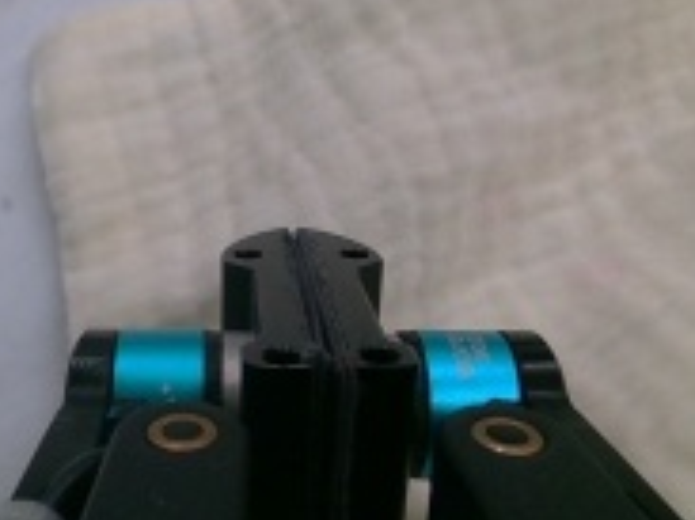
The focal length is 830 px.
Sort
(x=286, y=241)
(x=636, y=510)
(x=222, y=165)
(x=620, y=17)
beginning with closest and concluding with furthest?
(x=636, y=510) → (x=286, y=241) → (x=222, y=165) → (x=620, y=17)

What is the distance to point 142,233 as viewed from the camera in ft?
0.400

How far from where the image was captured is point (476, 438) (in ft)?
0.248

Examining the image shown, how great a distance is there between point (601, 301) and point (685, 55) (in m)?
0.069

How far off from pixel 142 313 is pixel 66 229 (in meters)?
0.024

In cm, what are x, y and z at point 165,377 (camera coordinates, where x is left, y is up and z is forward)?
(1.9, -1.2, 8.5)

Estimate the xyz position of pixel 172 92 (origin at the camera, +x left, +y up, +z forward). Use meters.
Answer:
(0.031, 0.030, 0.143)

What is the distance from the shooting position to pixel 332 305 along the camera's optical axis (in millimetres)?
90

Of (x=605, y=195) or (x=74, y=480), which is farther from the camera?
(x=605, y=195)

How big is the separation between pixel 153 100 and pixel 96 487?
0.298 ft

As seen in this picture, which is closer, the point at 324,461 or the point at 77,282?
the point at 324,461

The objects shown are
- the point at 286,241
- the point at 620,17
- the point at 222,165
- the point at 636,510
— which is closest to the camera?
the point at 636,510

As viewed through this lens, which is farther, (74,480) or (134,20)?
(134,20)

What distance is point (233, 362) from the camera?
0.085 meters

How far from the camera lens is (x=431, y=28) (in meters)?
0.162

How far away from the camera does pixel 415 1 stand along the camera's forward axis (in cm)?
16.5

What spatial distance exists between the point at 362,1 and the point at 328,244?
0.071 m

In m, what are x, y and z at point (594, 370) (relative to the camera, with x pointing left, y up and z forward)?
(-0.035, -0.016, 0.127)

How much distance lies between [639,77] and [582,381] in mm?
76

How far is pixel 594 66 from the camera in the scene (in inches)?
6.75

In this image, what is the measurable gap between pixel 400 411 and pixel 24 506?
0.036m

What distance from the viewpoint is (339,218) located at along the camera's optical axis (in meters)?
0.132

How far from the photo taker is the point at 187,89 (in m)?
0.144
